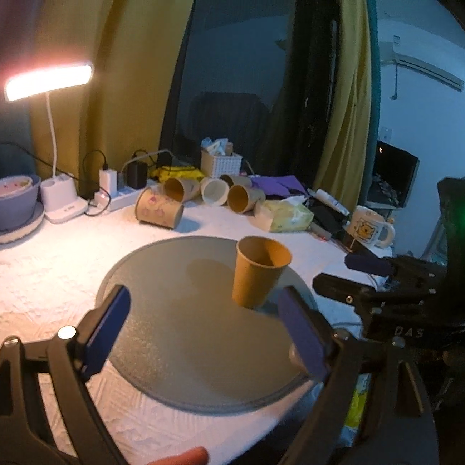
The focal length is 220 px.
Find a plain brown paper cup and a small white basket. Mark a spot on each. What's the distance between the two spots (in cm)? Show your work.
Plain brown paper cup: pixel (256, 283), depth ≈ 24.6 cm
Small white basket: pixel (213, 165), depth ≈ 60.7 cm
Offset in the image plane ≈ 25.3 cm
Depth offset = 60.7 − 24.6 = 36.1 cm
Total distance = √(offset in the image plane² + depth offset²) = √(25.3² + 36.1²) = 44.1 cm
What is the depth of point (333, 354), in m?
0.065
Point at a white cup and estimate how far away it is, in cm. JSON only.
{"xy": [365, 226], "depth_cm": 45.1}
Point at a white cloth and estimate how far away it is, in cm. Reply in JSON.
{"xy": [28, 288], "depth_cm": 23.4}
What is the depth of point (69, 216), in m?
0.412
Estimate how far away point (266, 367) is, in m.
0.200
